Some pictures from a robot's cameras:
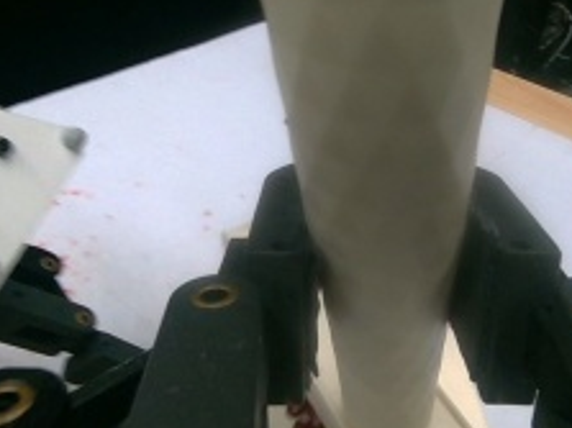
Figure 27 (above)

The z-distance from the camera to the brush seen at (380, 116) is 6.0 centimetres.
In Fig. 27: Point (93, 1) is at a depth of 106.9 centimetres.
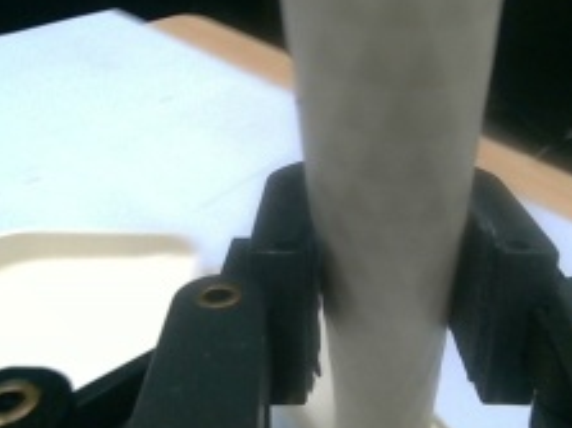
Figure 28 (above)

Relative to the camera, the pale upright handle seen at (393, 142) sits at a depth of 6.7 centimetres.
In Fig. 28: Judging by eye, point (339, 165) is 7.3 centimetres from the camera.
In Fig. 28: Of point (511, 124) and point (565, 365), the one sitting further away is point (511, 124).
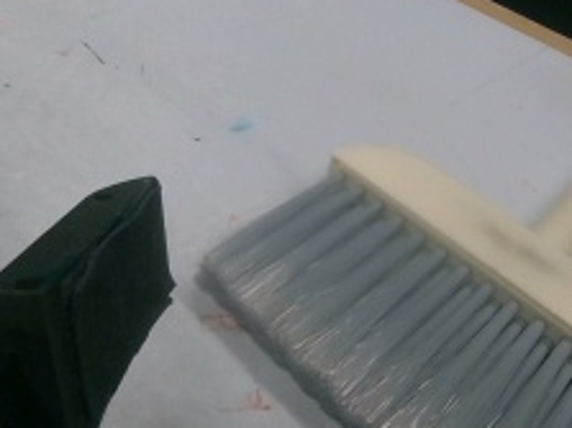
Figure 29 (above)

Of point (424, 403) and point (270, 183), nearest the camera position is point (424, 403).
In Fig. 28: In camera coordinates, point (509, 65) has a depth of 165.2 centimetres.
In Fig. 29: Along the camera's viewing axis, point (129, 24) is 30.4 centimetres out.
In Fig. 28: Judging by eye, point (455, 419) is 22.7 centimetres from the camera.
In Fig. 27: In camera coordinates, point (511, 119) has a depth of 39.2 centimetres.
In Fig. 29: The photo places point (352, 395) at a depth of 15.0 centimetres.
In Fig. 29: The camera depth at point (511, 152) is 27.7 centimetres.
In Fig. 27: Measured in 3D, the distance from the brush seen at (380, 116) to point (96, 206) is 28.8 centimetres.
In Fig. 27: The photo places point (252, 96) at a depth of 41.8 centimetres.
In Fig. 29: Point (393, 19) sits 37.6 centimetres from the camera.
